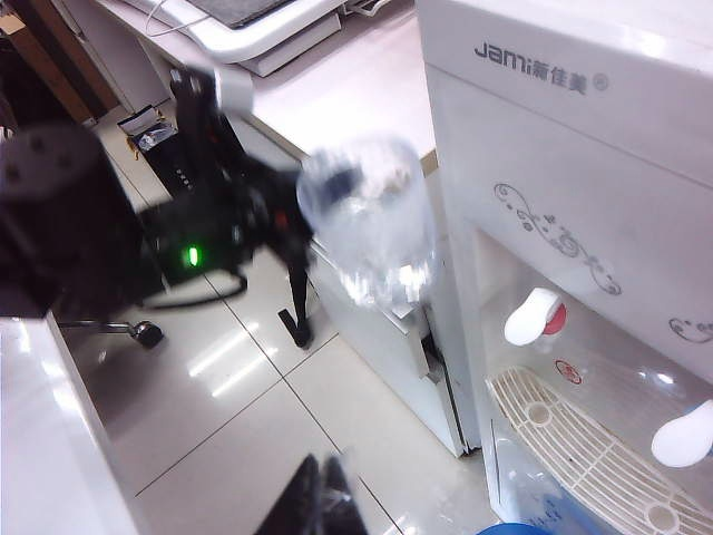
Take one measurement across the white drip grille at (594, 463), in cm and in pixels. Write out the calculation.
Actual size ≈ 6.3 cm
Edges: (571, 493), (615, 437)
Size in pixels = sqrt((615 - 571)^2 + (493 - 437)^2) = 71 px
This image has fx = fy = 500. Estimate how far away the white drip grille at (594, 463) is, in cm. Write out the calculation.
Distance = focal length * actual size / size in pixels = 500 * 6.3 / 71 = 44.4 cm
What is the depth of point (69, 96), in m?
2.181
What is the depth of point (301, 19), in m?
0.597
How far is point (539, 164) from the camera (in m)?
0.243
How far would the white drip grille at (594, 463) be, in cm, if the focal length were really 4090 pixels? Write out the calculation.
Distance = focal length * actual size / size in pixels = 4090 * 6.3 / 71 = 362.9 cm
